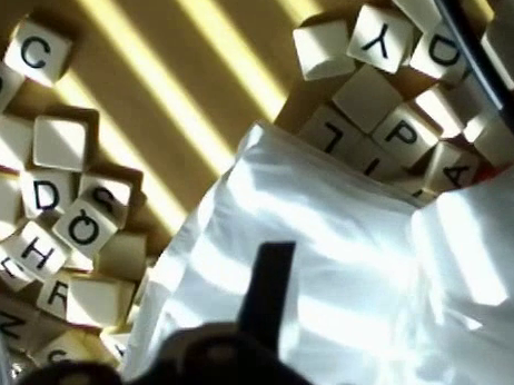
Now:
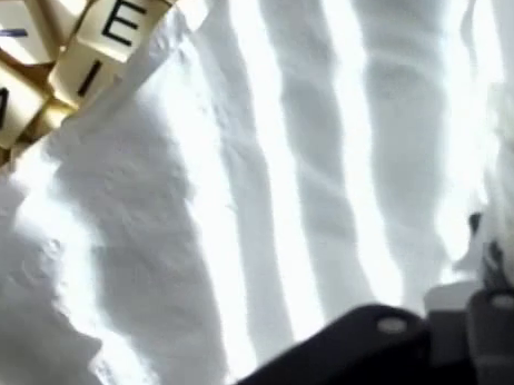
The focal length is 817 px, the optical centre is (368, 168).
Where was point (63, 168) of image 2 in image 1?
out of view
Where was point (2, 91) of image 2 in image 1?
out of view
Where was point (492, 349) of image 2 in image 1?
on the gripper
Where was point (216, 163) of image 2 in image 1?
out of view
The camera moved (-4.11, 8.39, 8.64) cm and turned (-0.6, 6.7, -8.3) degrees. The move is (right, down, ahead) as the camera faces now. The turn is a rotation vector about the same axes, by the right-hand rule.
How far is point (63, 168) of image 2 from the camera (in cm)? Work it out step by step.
In image 1: out of view, so can't triangulate
Depth by eye ≈ 21.2 cm
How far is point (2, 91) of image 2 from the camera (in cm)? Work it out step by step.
In image 1: out of view, so can't triangulate
Depth by eye ≈ 21.8 cm
